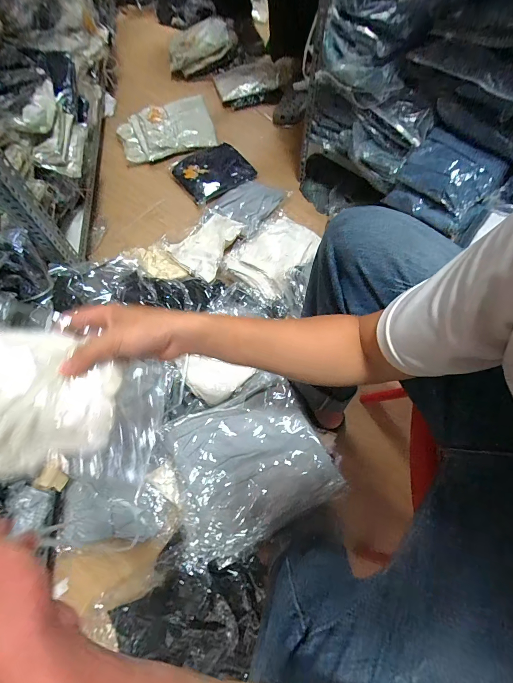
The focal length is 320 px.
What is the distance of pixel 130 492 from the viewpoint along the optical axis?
0.708m

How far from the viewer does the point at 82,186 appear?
3.190 feet

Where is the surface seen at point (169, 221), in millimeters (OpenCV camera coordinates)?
(-290, -399, 1053)

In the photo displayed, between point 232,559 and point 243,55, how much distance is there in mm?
1659

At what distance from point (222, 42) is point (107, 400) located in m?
1.561

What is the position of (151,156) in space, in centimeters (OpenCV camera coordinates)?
(-37.9, -67.1, 114.6)

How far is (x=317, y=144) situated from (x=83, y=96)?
2.505ft

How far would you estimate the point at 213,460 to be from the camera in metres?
0.552

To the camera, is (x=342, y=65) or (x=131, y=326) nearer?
(x=131, y=326)

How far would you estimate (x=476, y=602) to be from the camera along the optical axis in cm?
28.2

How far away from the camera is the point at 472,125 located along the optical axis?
0.692 metres

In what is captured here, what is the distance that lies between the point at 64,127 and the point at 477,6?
98.7 centimetres

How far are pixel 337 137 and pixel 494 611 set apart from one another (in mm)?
1028

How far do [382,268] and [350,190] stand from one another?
0.726 m

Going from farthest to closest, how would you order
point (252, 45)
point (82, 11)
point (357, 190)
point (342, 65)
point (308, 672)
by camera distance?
point (252, 45) → point (82, 11) → point (357, 190) → point (342, 65) → point (308, 672)

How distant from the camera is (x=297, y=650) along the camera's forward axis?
292 millimetres

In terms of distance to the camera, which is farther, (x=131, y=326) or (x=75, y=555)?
(x=75, y=555)

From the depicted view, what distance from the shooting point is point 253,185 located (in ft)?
3.447

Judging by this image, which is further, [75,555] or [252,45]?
[252,45]

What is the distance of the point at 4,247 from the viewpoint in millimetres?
668

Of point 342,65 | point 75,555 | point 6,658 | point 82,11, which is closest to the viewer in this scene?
point 6,658

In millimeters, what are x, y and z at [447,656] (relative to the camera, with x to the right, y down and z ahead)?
(154, 254, 255)

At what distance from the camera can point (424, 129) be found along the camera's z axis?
0.762 m
